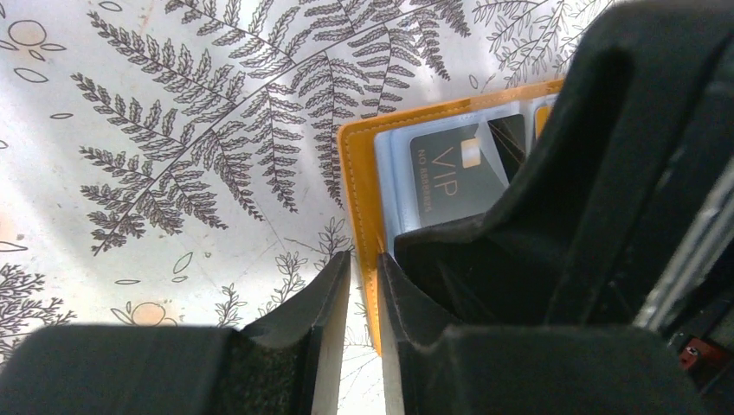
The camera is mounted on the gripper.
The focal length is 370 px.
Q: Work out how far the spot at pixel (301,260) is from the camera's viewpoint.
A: 14.5 cm
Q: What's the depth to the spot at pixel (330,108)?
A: 13.6 cm
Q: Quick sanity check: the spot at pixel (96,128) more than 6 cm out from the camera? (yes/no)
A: yes
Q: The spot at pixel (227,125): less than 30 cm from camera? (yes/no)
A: yes
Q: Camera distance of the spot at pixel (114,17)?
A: 10.7 cm
